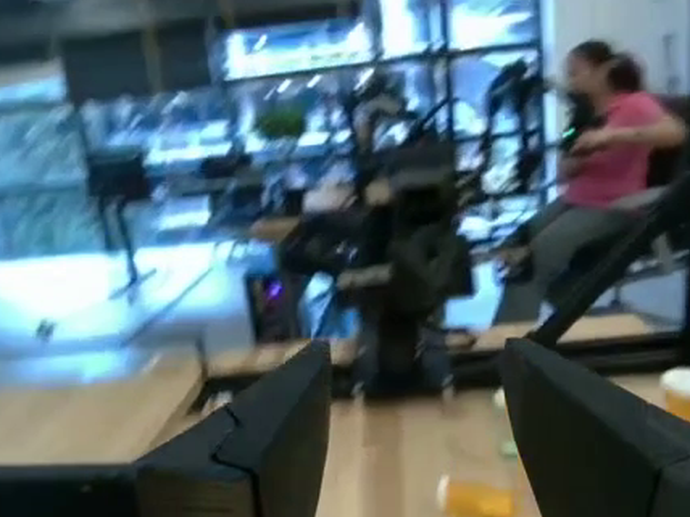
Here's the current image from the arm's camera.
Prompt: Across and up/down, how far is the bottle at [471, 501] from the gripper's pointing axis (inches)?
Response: Move 3.0 inches to the right and 10.9 inches down.

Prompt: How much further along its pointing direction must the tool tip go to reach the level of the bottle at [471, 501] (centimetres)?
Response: Approximately 25.1 centimetres.

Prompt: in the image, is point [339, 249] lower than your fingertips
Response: No.

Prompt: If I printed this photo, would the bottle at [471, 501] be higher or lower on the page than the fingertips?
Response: The bottle at [471, 501] is lower in the photo.

